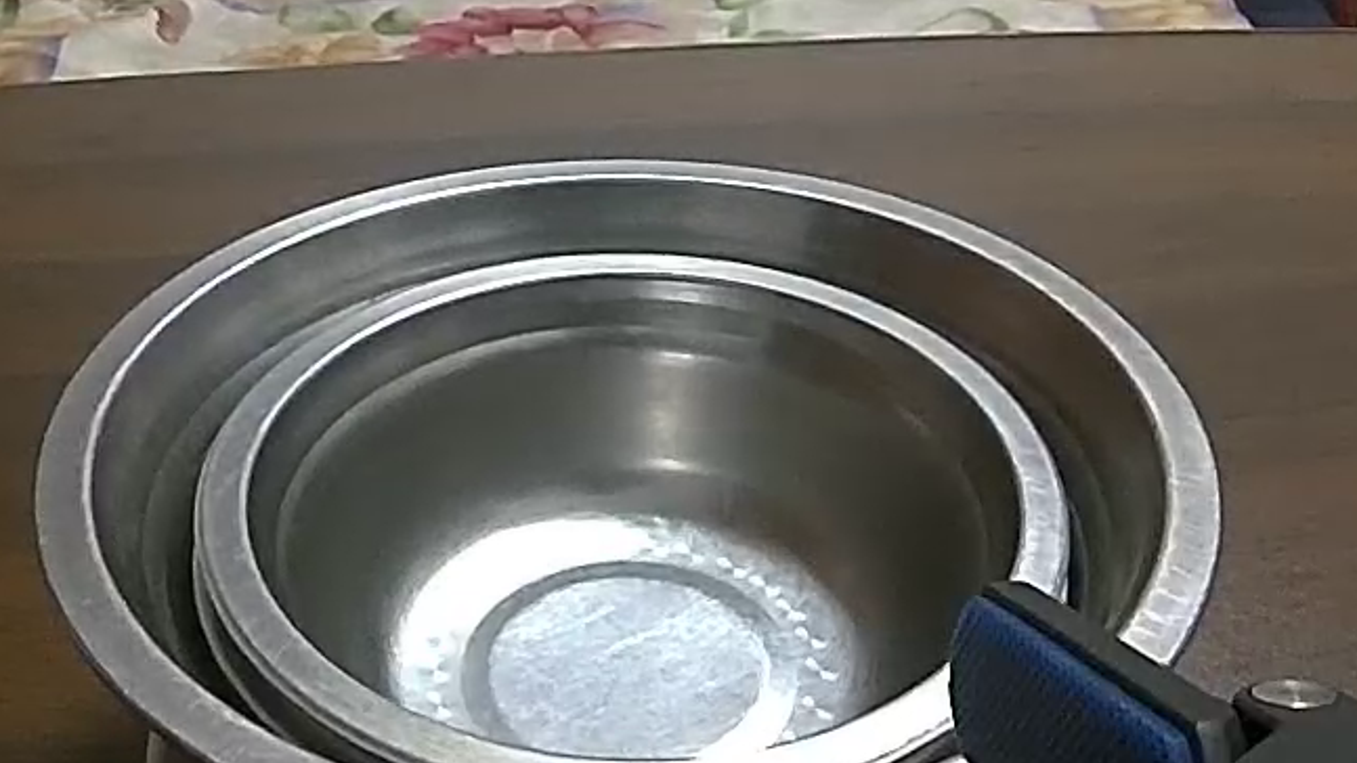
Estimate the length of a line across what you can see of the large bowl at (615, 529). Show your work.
Actual span ≈ 12.7 cm
Edges: (196, 533), (1066, 533)
Span in the image = 1066 - 196 = 870 px
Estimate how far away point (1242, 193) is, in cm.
45.0
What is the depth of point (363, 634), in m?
0.243
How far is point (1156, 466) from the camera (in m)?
0.205
